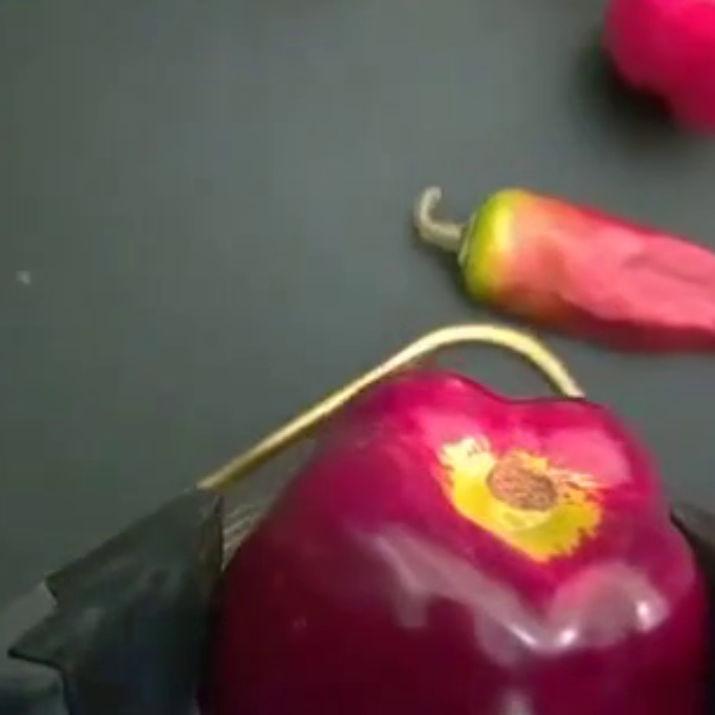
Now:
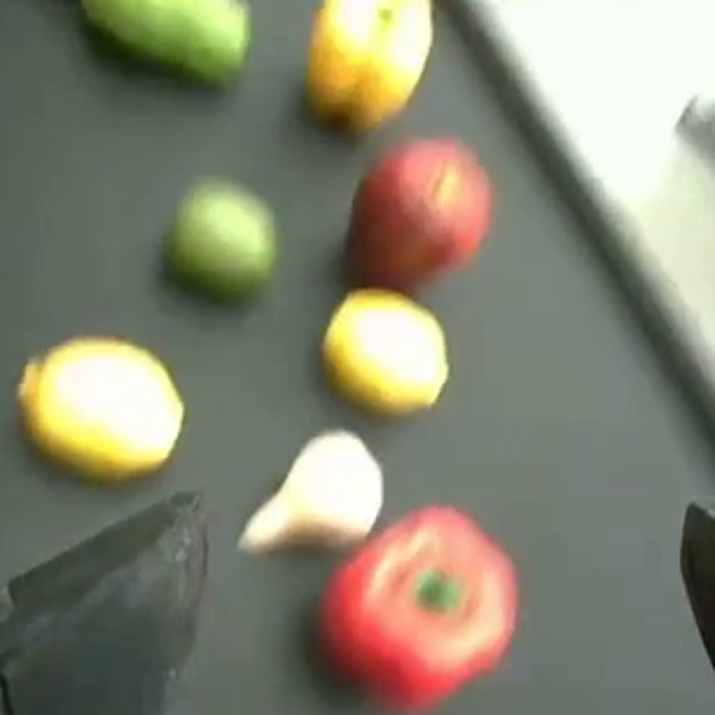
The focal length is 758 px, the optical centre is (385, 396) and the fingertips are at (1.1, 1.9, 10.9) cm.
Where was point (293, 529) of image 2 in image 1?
out of view
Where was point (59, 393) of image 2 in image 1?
out of view
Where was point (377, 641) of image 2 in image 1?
[692, 22]
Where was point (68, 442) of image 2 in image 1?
out of view
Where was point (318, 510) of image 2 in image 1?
out of view
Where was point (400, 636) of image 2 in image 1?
out of view
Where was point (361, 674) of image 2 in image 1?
[670, 86]
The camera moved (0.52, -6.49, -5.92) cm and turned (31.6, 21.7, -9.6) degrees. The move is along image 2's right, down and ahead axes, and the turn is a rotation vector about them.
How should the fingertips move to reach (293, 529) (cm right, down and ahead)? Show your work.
In image 1: out of view, so can't triangulate
Depth by eye ≈ 36.6 cm
Right of the camera = (x − centre x) × depth ÷ focal length = (293 − 385) × 36.6 ÷ 758 = -4.4 cm
Down from the camera = (y − centre y) × depth ÷ focal length = (529 − 396) × 36.6 ÷ 758 = 6.4 cm
Offset = (right, down, depth) − fingertips = (-4.4, 6.4, 36.6) − (1.1, 1.9, 10.9) = (-5.5, 4.5, 25.7) cm
Would closing now pinch that exact spot? no
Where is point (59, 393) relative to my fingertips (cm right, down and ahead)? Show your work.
In image 1: out of view, so can't triangulate
Depth by eye ≈ 32.3 cm
Right of the camera = (x − centre x) × depth ÷ focal length = (59 − 385) × 32.3 ÷ 758 = -13.9 cm
Down from the camera = (y − centre y) × depth ÷ focal length = (393 − 396) × 32.3 ÷ 758 = -0.1 cm
Offset = (right, down, depth) − fingertips = (-13.9, -0.1, 32.3) − (1.1, 1.9, 10.9) = (-15.0, -2.0, 21.4) cm
Would closing now pinch that exact spot? no
